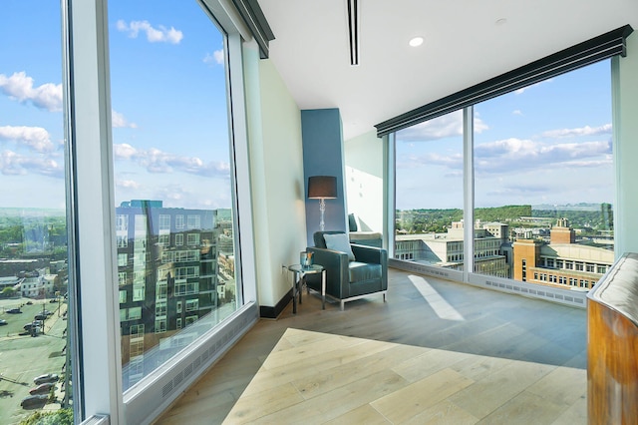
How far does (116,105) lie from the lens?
1523mm

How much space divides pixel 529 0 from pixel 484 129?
1.90m

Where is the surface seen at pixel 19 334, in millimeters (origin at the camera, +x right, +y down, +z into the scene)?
(-1058, 431, 1027)

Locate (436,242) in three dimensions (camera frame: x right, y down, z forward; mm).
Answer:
(1974, 512, 4902)

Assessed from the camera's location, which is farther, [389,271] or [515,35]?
[389,271]

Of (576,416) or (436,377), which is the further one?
(436,377)

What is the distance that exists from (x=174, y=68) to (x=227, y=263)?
1.59 metres

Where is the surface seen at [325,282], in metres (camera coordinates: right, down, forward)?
(0.08, 0.82, 3.38)

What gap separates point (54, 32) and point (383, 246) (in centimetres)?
538

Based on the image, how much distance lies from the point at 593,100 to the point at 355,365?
12.3ft

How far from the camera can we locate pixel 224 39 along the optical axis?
2684mm

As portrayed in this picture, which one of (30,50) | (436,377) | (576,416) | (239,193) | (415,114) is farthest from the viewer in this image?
(415,114)

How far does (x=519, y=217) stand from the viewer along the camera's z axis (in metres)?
3.83

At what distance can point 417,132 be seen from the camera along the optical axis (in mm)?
5137

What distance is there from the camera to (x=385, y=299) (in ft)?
11.7

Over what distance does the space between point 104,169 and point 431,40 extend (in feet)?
10.2

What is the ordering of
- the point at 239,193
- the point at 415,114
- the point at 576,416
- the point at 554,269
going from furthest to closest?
the point at 415,114 → the point at 554,269 → the point at 239,193 → the point at 576,416

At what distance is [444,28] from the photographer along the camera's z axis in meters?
2.78

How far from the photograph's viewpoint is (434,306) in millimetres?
3330

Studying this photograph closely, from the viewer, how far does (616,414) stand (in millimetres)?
1018

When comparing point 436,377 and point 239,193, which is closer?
point 436,377

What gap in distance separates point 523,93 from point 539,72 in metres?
0.36

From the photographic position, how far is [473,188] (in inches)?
169
